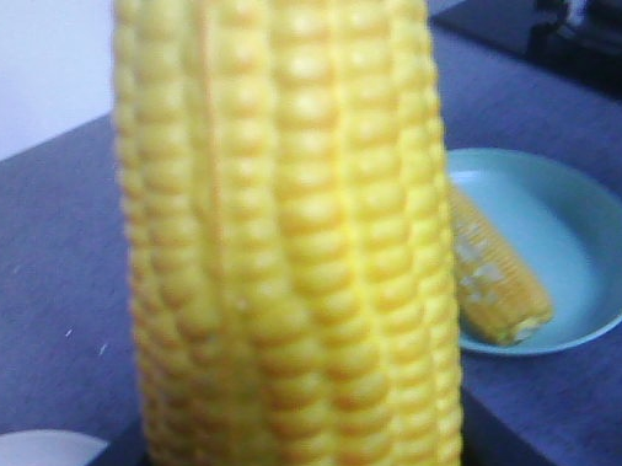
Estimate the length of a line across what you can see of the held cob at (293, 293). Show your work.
True size ≈ 4.7 cm
Opposite edges: (132, 301), (455, 286)
Size in pixels = √((455 − 132)² + (301 − 286)²) = 323 px
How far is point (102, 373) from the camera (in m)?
0.42
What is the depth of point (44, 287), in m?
0.47
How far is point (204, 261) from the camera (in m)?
0.08
